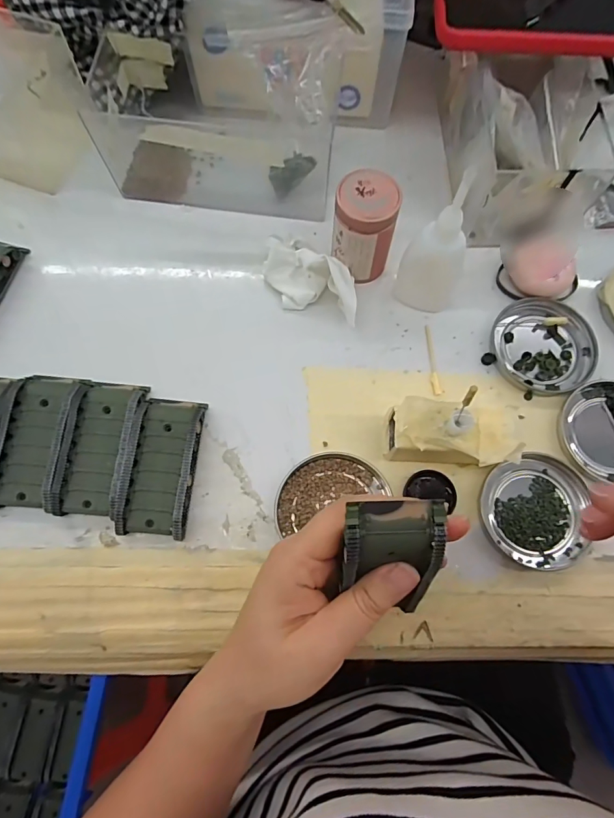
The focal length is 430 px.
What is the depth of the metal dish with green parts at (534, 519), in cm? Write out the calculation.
Opposite edges: (534, 454), (534, 570)
Real size ≈ 8.1 cm
Size in pixels = 570 - 454 = 116 px
Distance from the camera = focal length * real size / size in pixels = 430 * 8.1 / 116 = 30.0 cm
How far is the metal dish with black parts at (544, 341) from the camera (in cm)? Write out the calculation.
Opposite edges: (490, 347), (598, 347)
Real size ≈ 8.3 cm
Size in pixels = 598 - 490 = 108 px
Distance from the camera = focal length * real size / size in pixels = 430 * 8.3 / 108 = 33.0 cm
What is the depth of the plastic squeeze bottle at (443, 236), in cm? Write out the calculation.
Opposite edges: (472, 166), (418, 310)
Real size ≈ 10.6 cm
Size in pixels = sqrt((472 - 418)^2 + (310 - 166)^2) = 154 px
Distance from the camera = focal length * real size / size in pixels = 430 * 10.6 / 154 = 29.6 cm
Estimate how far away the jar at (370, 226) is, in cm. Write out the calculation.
Opposite edges: (383, 172), (355, 283)
Real size ≈ 8.5 cm
Size in pixels = sqrt((383 - 355)^2 + (283 - 172)^2) = 114 px
Distance from the camera = focal length * real size / size in pixels = 430 * 8.5 / 114 = 32.1 cm
